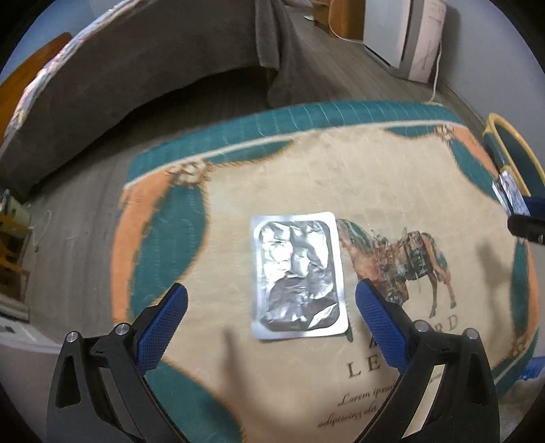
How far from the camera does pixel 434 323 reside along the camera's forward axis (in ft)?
0.401

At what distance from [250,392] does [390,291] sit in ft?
0.438

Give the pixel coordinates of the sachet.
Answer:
(511, 194)

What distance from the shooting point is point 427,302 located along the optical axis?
0.431 feet

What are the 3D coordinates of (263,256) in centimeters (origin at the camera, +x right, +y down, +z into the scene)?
(-0.7, 2.3, 15.4)

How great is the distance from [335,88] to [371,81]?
0.198 meters

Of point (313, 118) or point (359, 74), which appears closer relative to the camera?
point (313, 118)

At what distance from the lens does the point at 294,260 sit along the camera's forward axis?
15.1cm

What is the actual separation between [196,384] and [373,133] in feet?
0.971

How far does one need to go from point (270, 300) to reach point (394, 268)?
10.3 cm

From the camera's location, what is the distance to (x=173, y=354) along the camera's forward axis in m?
0.134

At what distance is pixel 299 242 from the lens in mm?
158

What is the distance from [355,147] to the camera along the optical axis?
0.194m

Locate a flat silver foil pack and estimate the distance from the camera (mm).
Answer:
[296, 273], 146 mm

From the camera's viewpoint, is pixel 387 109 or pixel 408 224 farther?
pixel 387 109

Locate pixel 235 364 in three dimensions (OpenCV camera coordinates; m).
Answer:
(-0.028, 0.104, 0.131)

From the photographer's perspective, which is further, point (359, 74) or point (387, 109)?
point (359, 74)

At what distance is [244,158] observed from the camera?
0.198m

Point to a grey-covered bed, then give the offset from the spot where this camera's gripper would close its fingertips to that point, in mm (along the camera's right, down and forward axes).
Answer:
[153,78], offset (-366, -487, 318)

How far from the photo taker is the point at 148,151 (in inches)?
8.72
